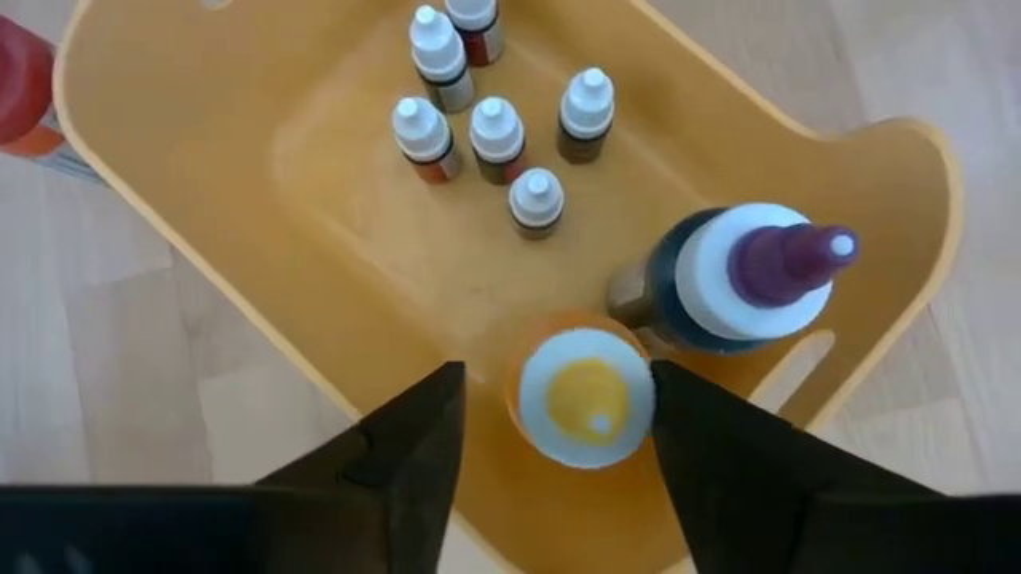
(1) Under the rule 'ignore the larger purple-tipped bottle at (728,287) unless it is the farther of it and the white cap at (586,104) from the lens', is the larger purple-tipped bottle at (728,287) ignored?
Solution: yes
(2) If a fog effect that thickens with distance were added to this image, which of the larger purple-tipped bottle at (728,287) or the white cap at (586,104) would look more washed out?
Solution: the white cap
